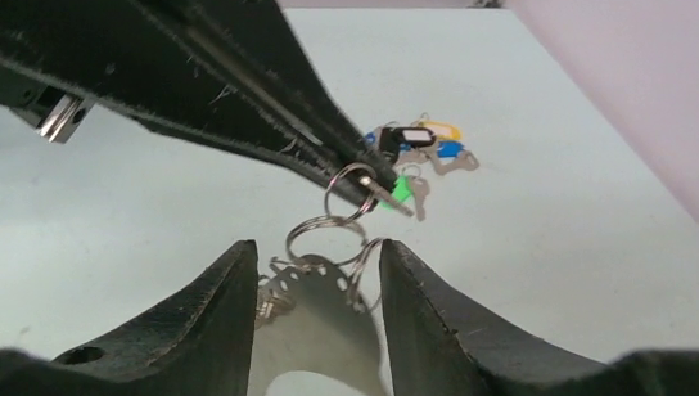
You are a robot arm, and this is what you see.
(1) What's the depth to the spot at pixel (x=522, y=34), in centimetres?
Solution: about 79.7 centimetres
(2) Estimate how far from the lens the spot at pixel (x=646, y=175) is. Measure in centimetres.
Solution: about 65.9 centimetres
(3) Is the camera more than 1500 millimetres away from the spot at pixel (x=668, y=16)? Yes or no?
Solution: no
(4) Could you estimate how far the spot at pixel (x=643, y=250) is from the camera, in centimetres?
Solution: about 57.7 centimetres
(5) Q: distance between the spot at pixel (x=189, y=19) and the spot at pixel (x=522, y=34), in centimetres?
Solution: about 77.0 centimetres
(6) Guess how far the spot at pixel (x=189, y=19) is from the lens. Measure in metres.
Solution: about 0.107 metres
